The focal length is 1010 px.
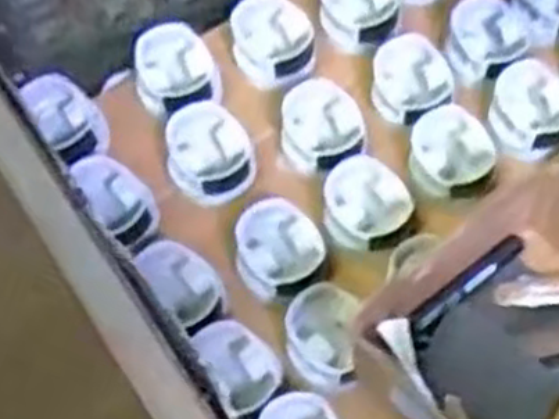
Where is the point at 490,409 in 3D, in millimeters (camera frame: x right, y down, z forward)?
(149, 141, 698)

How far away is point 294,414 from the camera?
30.42 inches

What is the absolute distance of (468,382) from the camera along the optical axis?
720mm

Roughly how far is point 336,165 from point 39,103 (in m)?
0.27

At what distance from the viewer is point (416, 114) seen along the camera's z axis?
2.905ft

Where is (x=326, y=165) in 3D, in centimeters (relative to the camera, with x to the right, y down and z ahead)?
(4.1, -3.7, 86.5)

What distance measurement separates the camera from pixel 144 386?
0.40 m

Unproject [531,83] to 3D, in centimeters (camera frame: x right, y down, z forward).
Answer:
(22.5, -11.2, 89.1)

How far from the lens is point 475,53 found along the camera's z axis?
2.984 feet

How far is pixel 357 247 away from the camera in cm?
84.8

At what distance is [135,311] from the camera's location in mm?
408

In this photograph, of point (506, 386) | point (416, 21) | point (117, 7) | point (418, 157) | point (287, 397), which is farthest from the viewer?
point (117, 7)

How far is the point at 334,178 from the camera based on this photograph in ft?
2.80

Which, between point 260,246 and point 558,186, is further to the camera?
point 260,246

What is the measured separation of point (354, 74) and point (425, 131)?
0.10m

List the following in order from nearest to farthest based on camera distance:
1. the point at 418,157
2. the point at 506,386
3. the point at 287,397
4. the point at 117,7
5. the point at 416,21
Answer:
the point at 506,386
the point at 287,397
the point at 418,157
the point at 416,21
the point at 117,7

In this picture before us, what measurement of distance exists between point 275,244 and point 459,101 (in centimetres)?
21.5

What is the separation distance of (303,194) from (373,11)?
7.23 inches

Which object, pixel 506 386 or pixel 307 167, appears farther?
pixel 307 167

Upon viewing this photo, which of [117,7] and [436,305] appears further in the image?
[117,7]

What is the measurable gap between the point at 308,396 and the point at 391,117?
0.895ft

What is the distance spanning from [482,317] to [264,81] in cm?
32.3

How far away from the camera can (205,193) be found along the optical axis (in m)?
0.87
